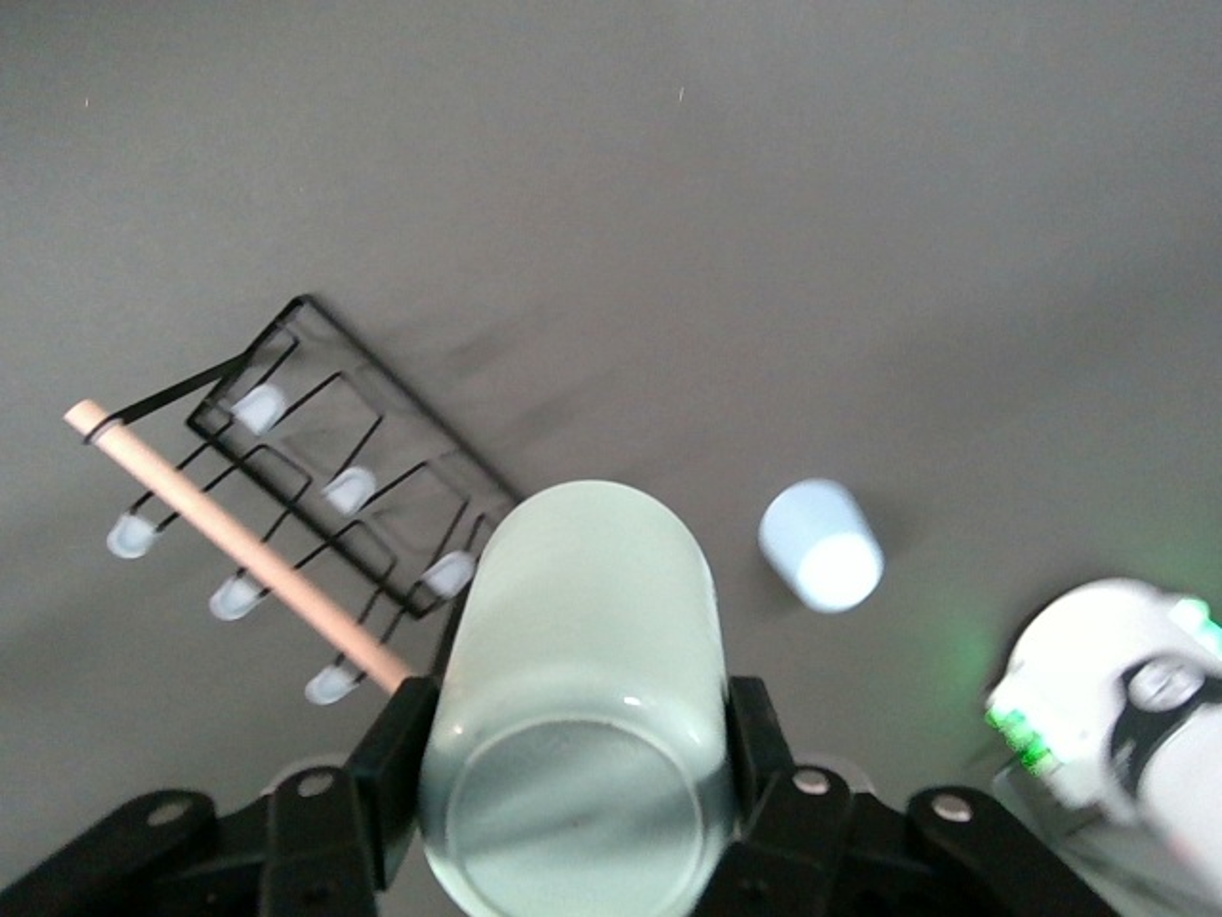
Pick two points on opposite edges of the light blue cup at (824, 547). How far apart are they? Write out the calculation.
Real size ≈ 10.3 cm
Edges: (782, 491), (862, 598)
Size in the image = sqrt((862 - 782)^2 + (598 - 491)^2) = 134 px
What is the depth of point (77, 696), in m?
0.601
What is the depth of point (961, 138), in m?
0.503
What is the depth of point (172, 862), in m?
0.101
